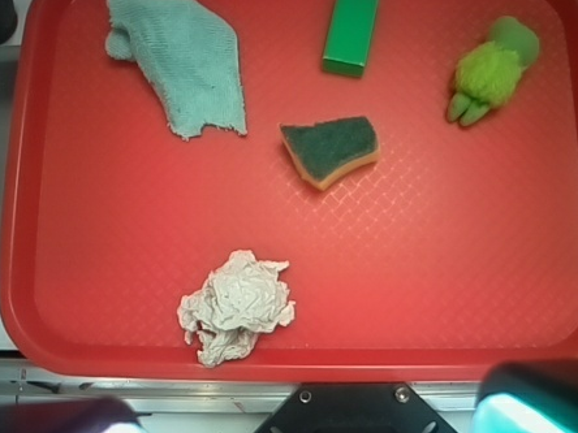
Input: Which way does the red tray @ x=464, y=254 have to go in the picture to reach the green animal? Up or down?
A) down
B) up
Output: B
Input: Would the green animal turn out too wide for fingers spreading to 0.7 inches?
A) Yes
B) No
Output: A
